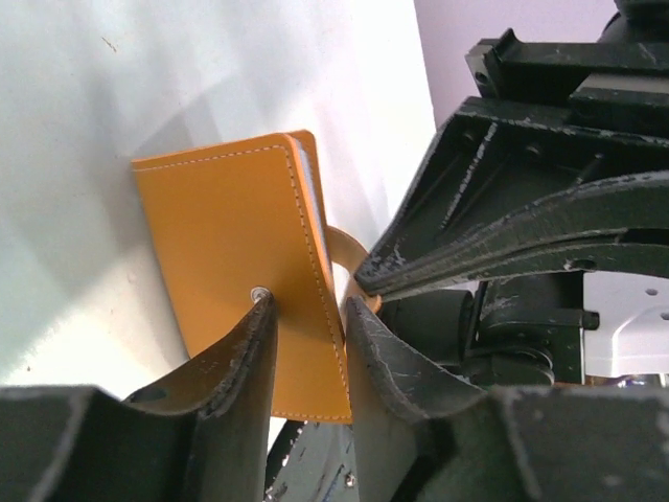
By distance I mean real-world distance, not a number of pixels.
distance from point column 121, row 315 to point column 119, row 207 is roughly 4 cm
Measured from the camera, point column 209, row 398 is 7 cm away.
The distance from point column 234, row 168 to point column 510, row 379 is 25 cm.
